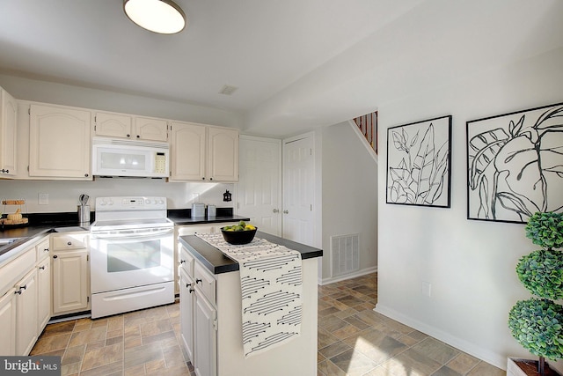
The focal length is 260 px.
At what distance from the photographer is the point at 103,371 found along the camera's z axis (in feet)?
6.30

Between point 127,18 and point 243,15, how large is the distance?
0.82 meters

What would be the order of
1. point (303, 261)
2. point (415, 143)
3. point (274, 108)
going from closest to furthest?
1. point (303, 261)
2. point (415, 143)
3. point (274, 108)

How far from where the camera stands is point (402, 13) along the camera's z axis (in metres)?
1.77

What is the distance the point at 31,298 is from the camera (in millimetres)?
2086

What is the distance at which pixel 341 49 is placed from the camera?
2.23 meters

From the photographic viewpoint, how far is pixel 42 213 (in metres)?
2.99

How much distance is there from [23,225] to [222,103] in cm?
266

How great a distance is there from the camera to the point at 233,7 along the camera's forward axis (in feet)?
5.78

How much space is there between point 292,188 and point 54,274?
3.10 metres

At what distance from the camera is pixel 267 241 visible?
75.4 inches

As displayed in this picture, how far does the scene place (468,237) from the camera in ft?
7.09

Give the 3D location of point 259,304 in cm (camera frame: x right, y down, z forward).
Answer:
(-12, 65, 145)

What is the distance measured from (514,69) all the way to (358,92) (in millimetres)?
1111

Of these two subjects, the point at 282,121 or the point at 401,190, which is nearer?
the point at 401,190

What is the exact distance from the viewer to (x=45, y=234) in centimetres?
250

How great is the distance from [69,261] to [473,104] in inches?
158

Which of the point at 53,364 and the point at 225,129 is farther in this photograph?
the point at 225,129

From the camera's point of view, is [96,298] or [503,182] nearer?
[503,182]

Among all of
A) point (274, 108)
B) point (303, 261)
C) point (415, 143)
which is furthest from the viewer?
point (274, 108)

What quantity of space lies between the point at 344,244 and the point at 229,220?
5.79 ft

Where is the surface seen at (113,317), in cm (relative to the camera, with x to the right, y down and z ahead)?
(-178, 138, 277)

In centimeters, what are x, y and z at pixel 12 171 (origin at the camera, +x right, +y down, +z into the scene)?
(-263, -16, 255)
